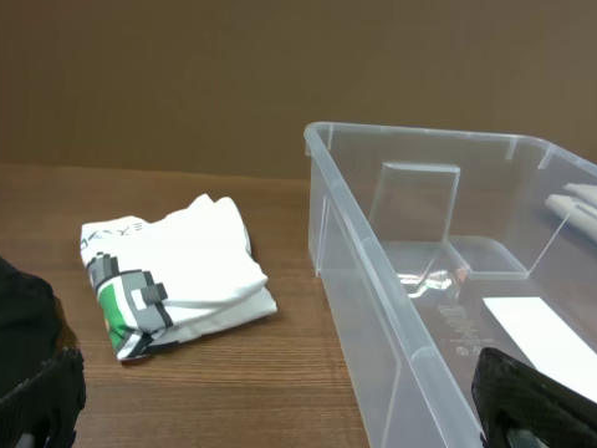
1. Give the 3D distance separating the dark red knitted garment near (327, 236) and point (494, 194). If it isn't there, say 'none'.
none
2. Need depth of point (265, 355) from the camera.
Looks like 31.8 centimetres.
3. how far away is point (243, 52) from the camera in this shot
The camera is 52.3 centimetres from point (243, 52).
4. Need depth of the white printed shirt from the camera. If it isn't there, say 'none'.
Approximately 33.5 centimetres.
